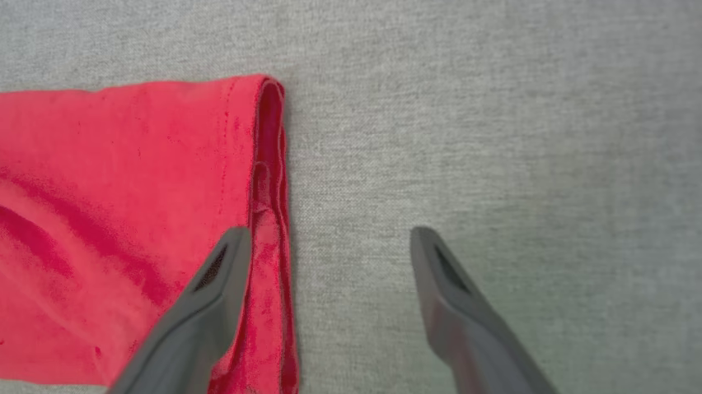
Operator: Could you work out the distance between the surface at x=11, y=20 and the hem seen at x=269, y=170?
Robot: 17.5 cm
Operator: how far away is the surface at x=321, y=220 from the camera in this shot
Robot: 14.6 cm
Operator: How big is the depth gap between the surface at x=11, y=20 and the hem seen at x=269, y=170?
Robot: 4.8 cm
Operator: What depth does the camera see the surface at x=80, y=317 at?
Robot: 15.8 cm
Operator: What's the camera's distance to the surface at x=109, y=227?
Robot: 16.1 cm
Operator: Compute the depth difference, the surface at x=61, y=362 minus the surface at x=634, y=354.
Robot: 4.6 cm
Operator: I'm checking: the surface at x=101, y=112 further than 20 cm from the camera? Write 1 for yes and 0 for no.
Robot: 0
